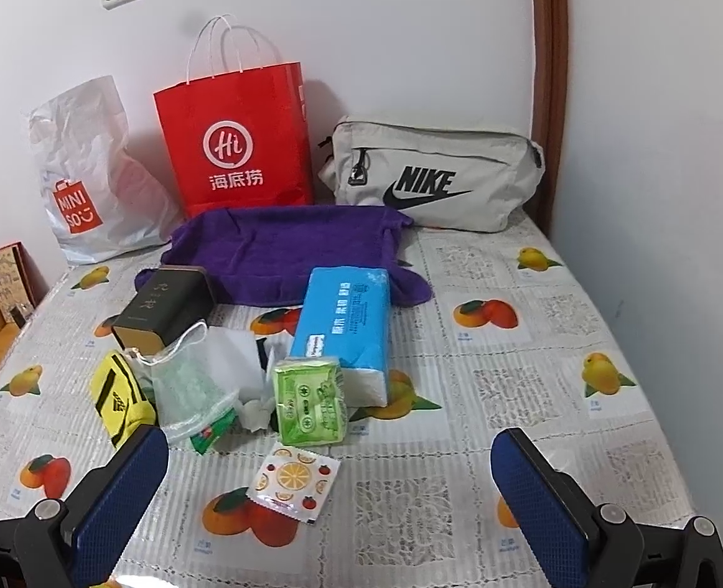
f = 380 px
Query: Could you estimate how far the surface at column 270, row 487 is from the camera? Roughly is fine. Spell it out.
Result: Eleven inches.
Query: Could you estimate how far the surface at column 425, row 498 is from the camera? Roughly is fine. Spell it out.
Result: Eleven inches.
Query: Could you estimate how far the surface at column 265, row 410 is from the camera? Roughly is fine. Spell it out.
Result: Thirteen inches.
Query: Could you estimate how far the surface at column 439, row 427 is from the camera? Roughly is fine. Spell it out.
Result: Thirteen inches.
